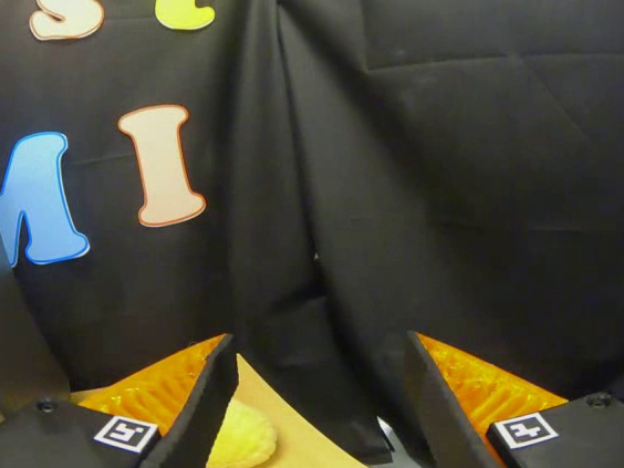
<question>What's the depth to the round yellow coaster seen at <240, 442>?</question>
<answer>approximately 0.426 metres</answer>
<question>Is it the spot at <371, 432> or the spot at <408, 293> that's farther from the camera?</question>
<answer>the spot at <371, 432></answer>
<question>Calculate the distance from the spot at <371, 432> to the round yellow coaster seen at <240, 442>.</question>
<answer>approximately 0.660 metres</answer>
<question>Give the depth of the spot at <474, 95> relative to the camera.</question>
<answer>approximately 0.544 metres</answer>
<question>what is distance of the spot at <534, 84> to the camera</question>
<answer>approximately 0.474 metres</answer>
